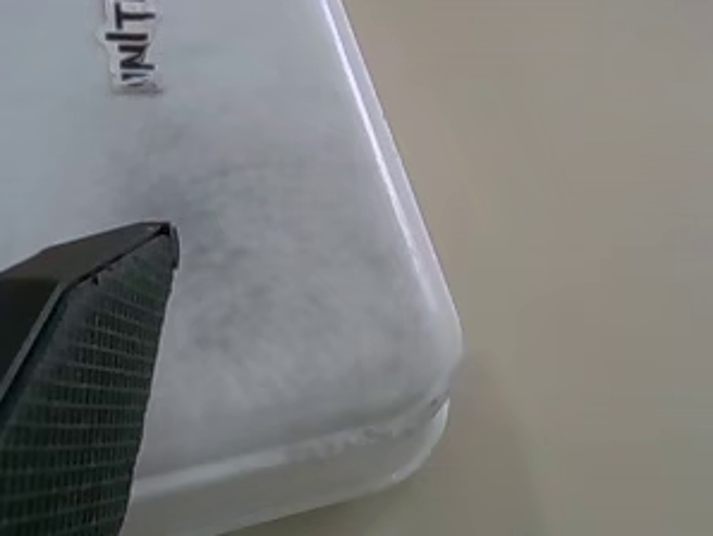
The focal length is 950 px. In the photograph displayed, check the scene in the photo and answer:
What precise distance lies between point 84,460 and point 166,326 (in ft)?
0.137

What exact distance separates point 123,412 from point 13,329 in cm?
1.8

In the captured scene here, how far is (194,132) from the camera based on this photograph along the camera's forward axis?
5.46 inches

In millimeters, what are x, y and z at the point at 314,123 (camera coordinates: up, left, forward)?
(22, 6, 140)

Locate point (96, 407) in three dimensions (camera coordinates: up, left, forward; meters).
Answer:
(-0.012, 0.021, 0.081)

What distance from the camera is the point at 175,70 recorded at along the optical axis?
147mm

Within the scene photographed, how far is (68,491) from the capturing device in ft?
0.246

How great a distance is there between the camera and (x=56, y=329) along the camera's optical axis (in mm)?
74

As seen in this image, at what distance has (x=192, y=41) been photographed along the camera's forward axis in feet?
0.494

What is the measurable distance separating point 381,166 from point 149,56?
0.042 m

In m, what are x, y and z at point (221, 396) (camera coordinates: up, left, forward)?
(-0.015, 0.016, 0.114)

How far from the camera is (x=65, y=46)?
15.0 cm

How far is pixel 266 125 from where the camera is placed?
0.140 metres

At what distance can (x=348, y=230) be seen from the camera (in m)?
0.128

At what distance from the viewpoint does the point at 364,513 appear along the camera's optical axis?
151 mm
